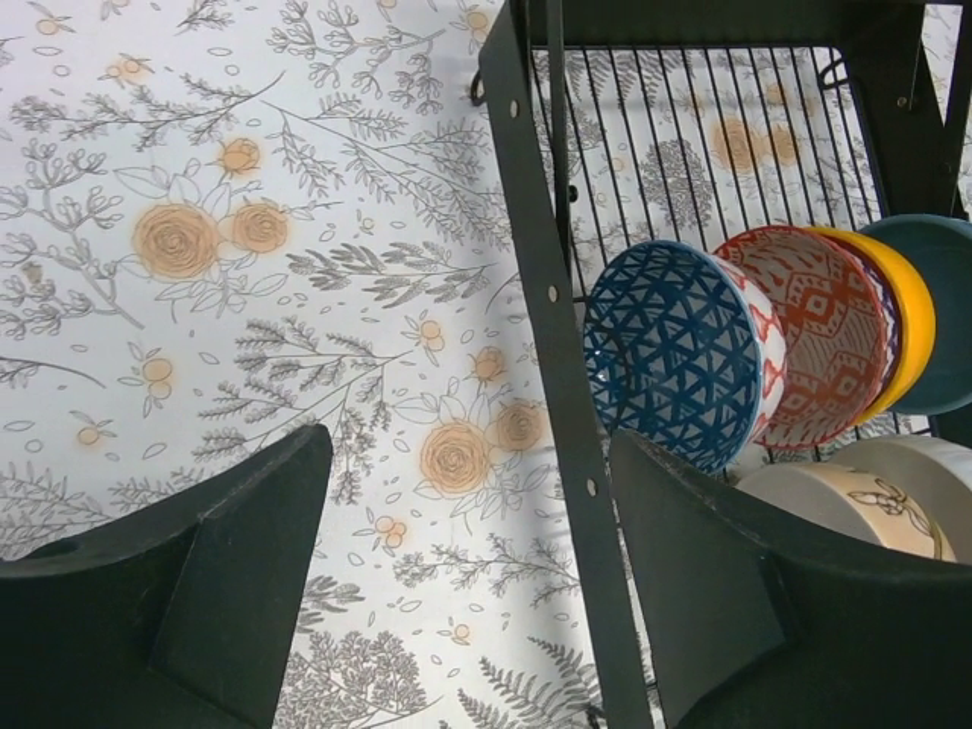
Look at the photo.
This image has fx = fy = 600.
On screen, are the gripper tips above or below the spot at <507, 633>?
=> In the frame, the gripper tips are above the spot at <507, 633>.
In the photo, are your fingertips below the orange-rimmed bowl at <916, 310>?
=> Yep.
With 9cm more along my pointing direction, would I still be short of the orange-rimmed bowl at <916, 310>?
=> yep
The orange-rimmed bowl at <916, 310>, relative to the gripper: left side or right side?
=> Looks like right.
